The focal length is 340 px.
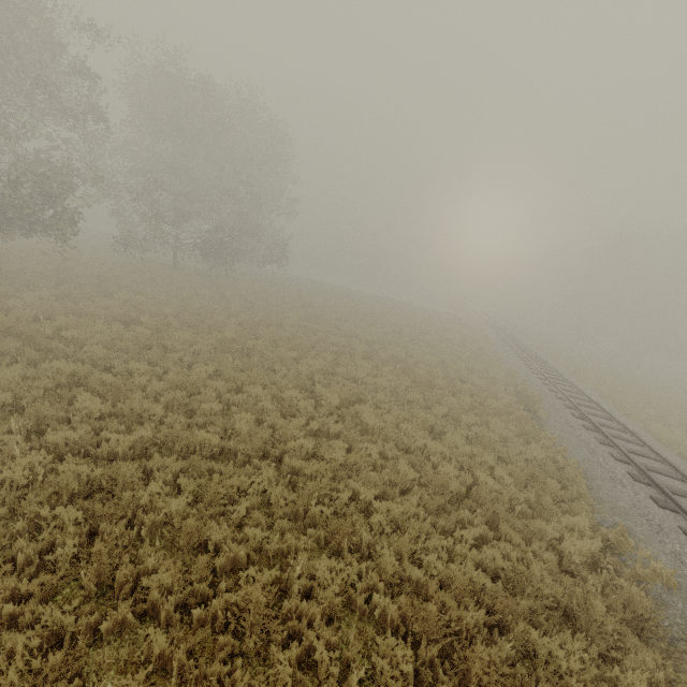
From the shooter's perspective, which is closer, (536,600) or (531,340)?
(536,600)

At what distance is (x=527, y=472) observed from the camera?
9430 millimetres

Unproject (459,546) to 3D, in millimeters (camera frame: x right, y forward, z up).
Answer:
(2169, 6398, -3789)

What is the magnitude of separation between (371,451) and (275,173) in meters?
31.6

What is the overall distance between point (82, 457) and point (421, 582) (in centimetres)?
669

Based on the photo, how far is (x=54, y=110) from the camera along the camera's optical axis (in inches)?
677

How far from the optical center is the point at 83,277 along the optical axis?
810 inches

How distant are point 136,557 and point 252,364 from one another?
7.56 meters

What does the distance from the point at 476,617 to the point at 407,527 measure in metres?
1.81

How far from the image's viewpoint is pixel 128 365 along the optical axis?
413 inches

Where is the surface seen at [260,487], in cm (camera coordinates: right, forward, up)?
(-157, 648, -272)

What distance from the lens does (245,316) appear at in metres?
18.8

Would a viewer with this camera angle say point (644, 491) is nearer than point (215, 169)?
Yes

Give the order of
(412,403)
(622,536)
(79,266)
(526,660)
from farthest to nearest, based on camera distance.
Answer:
(79,266) → (412,403) → (622,536) → (526,660)

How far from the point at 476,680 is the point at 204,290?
23.6 meters

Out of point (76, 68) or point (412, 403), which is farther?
point (76, 68)

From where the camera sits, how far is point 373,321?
26812mm

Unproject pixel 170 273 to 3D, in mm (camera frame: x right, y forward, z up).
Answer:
(-14565, 28859, 5907)

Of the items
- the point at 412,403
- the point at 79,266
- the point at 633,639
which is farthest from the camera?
the point at 79,266

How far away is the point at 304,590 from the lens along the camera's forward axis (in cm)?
512

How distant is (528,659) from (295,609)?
351 cm

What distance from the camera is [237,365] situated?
1290cm
